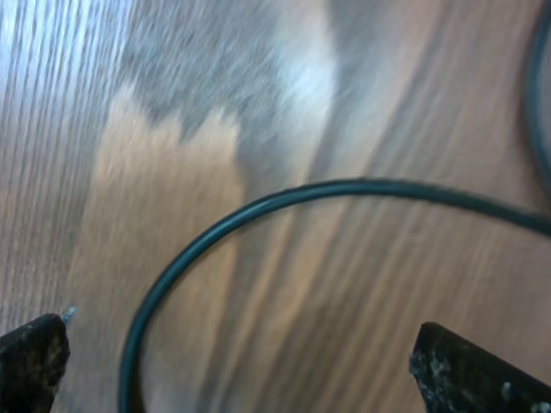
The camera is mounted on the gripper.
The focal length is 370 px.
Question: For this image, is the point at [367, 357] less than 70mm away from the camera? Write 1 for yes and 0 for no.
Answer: 0

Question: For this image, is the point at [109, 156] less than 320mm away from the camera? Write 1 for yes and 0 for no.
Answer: 1

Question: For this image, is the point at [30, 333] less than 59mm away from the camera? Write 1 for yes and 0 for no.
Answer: 0

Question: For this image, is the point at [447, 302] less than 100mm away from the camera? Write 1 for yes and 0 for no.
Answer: 0

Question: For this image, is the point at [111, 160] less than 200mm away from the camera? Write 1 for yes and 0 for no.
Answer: 1

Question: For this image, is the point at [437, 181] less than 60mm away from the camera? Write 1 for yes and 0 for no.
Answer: 0

